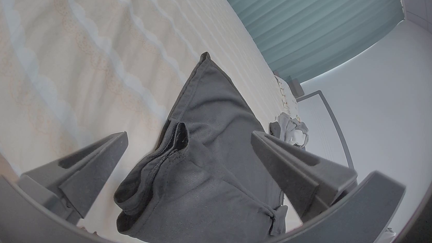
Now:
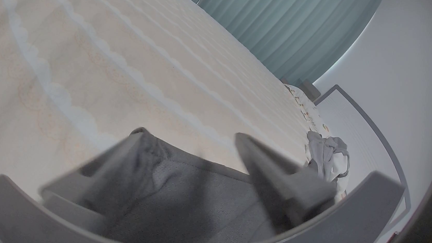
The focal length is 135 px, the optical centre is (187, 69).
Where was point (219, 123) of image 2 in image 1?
[228, 68]
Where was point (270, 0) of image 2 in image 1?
[282, 1]
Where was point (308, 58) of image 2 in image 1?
[302, 61]
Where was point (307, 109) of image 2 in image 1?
[287, 100]
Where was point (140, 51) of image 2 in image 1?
[198, 23]
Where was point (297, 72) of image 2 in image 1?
[289, 70]
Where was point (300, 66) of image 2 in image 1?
[293, 65]
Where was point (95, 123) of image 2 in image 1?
[192, 47]
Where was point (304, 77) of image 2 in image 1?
[294, 76]
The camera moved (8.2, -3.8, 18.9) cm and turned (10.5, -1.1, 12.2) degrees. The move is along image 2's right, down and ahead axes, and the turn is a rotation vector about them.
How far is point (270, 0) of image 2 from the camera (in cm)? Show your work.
Same point in image 1: (282, 1)
Lens distortion: too large to triangulate
Depth by eye ≈ 115.7 cm
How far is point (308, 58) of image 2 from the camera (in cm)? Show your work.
Same point in image 1: (302, 61)
Lens distortion: too large to triangulate
Depth by eye ≈ 126.2 cm
